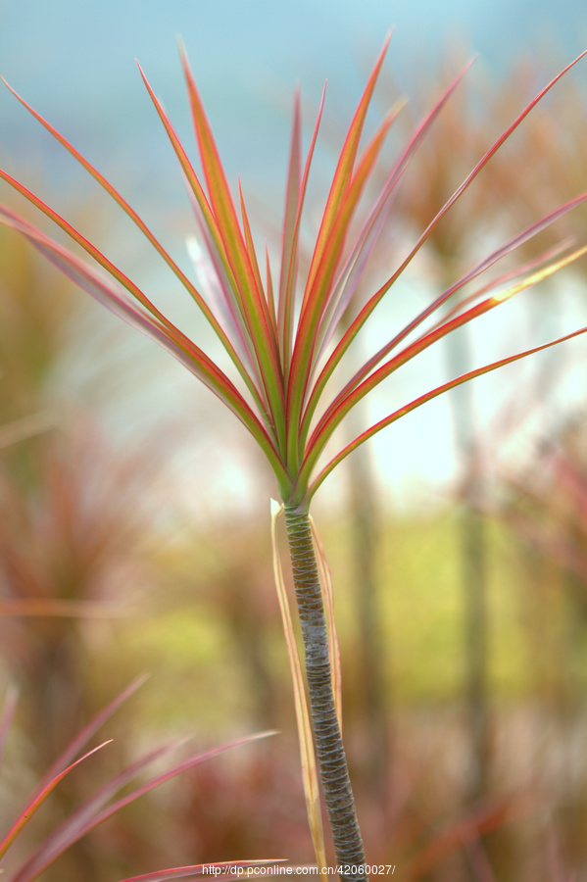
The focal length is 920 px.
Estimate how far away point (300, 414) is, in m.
0.69
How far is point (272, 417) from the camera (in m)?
0.69
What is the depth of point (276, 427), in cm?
68.5
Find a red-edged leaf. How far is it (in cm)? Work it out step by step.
Position in the image: (324, 261)
Edge pixels: (289, 458), (389, 34)
Span in pixels = sqrt((389 - 289)^2 + (458 - 34)^2) = 436 px
True span ≈ 31.0 cm
Depth = focal length * true span / span in pixels = 920 * 31.0 / 436 = 65.4 cm
